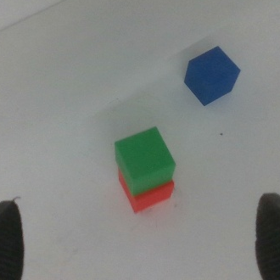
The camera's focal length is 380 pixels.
[request] Tell me the distance from the camera to the green cube at (144, 154). Measure in centimetres. Round it. Just the number.
[reply] 39
[request] Is the gripper pointing at the green cube at (144, 154) tightly enough, meaning within 5 cm? Yes or no?
[reply] no
